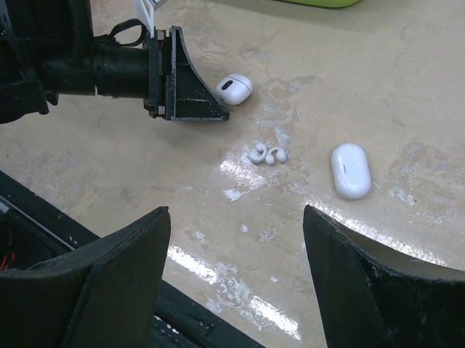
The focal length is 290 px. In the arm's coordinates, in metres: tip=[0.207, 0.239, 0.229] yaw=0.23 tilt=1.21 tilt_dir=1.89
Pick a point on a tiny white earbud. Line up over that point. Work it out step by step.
Tiny white earbud: pixel (257, 156)
Going straight down, the gripper lands at: (281, 247)
Offset right in the image ≈ -0.024 m
Offset up in the image ≈ 0.113 m
Image right, in the arm's axes = (cos(yaw), sin(yaw)) = (cos(0.23), sin(0.23)) = (0.974, 0.228)
Image up, in the arm's axes = (-sin(yaw), cos(yaw)) = (-0.228, 0.974)
Move = offset right × image right + offset up × image up = -0.024 × (0.974, 0.228) + 0.113 × (-0.228, 0.974) = (-0.049, 0.105) m
Goal = tip + move = (0.207, 0.239) + (-0.049, 0.105) = (0.158, 0.344) m
Length of the move = √((-0.049)² + 0.105²) = 0.116 m
Lined up already (within 0.02 m)? 0.116 ≥ 0.02, so no
